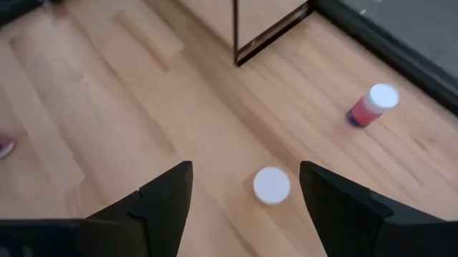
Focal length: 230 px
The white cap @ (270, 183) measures 4.5 cm across.
